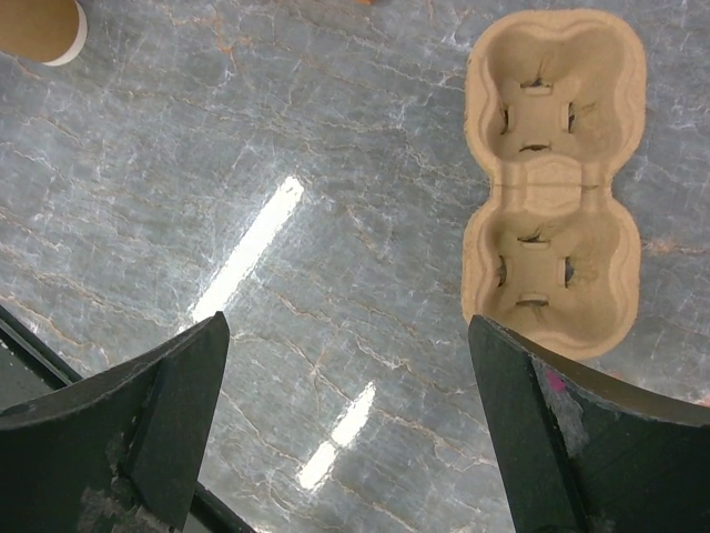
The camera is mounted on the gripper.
The TCP must translate sideways to align with the tan cup at pixel (40, 30), by 22.3cm to the left.
The approach-axis offset between the TCP and the tan cup at pixel (40, 30) is 25.4cm.
